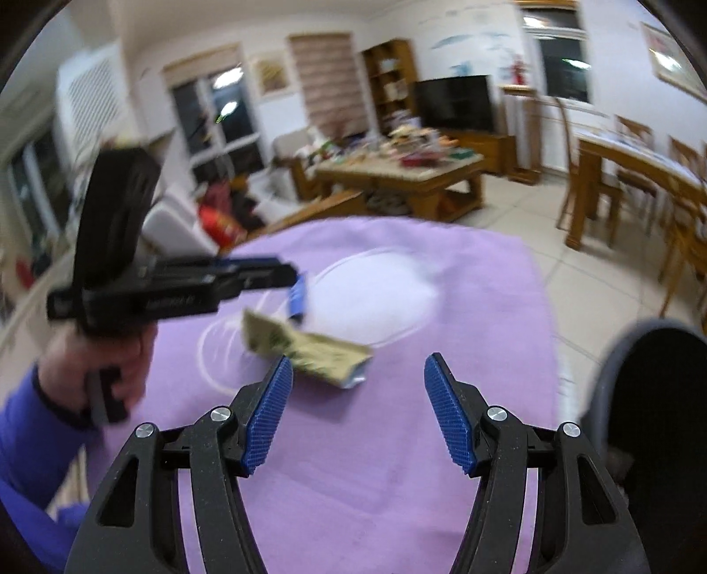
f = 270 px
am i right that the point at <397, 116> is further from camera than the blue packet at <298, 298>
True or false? True.
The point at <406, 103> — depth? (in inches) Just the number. 124.9
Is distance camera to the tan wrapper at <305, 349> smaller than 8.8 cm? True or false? False.
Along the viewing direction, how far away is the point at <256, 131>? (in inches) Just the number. 117.4
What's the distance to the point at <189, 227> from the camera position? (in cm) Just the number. 88.5
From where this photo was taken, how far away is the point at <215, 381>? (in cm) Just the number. 24.5
